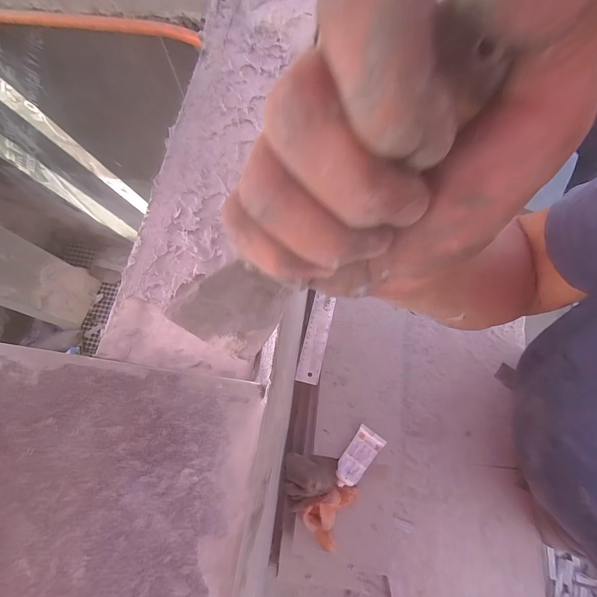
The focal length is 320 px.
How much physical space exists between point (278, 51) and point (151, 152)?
716 millimetres

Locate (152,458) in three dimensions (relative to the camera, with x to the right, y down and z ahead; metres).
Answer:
(-0.098, 0.107, 0.200)

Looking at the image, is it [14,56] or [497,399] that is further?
[14,56]

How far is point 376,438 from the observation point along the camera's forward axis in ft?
1.62

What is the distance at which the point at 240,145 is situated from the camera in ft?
1.09

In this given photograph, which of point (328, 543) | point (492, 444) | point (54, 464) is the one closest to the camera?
point (54, 464)

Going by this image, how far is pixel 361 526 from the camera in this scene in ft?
1.57

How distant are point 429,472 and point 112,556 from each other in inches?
21.27

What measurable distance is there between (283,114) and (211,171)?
0.852 feet

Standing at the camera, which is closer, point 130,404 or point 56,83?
point 130,404

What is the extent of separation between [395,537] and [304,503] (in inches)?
7.95

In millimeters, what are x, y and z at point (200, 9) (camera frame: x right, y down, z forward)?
(-178, -514, 598)

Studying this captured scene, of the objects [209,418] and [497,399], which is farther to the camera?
[497,399]

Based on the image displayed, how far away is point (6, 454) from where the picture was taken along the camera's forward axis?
0.20 m

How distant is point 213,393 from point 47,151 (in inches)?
49.16

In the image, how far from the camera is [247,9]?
416 mm

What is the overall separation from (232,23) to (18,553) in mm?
545

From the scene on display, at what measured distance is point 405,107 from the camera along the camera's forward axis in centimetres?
7.7

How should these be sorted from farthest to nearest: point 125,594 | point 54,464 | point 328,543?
point 328,543 > point 54,464 > point 125,594

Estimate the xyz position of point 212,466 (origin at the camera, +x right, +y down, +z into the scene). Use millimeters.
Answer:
(-56, 110, 197)

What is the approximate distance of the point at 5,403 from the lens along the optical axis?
0.21m

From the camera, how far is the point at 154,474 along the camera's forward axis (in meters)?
0.20

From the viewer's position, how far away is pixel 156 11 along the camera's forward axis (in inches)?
24.10
